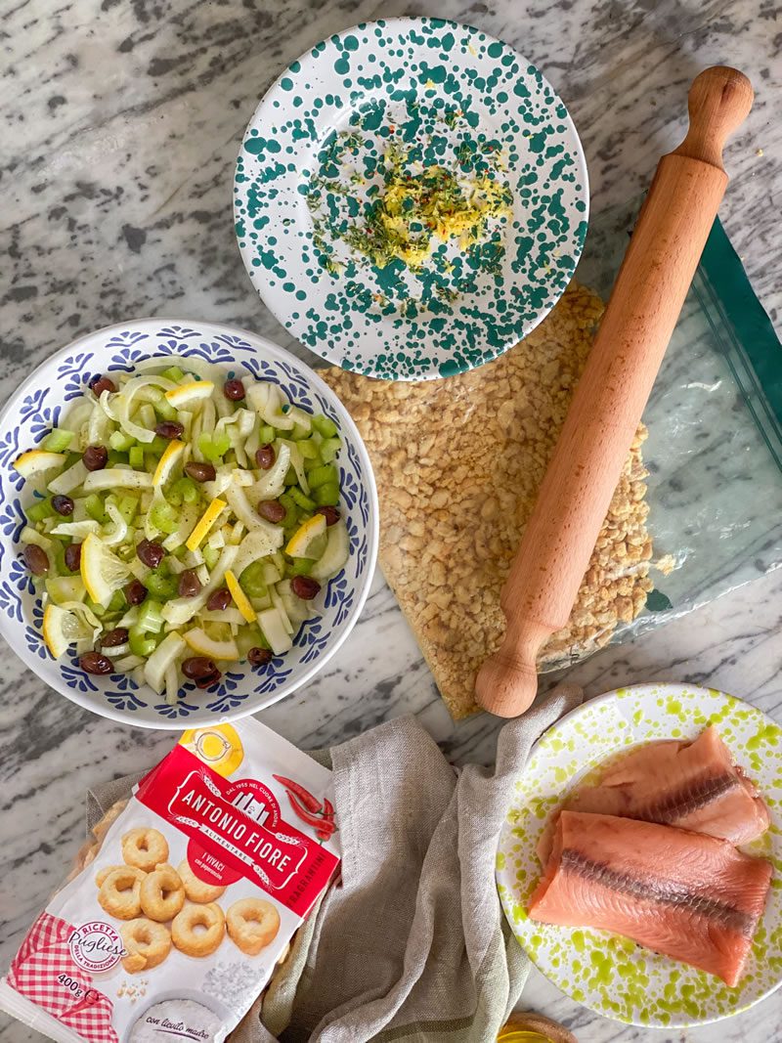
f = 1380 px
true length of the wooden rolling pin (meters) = 0.412
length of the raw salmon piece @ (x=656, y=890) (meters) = 0.139
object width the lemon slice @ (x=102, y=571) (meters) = 0.026
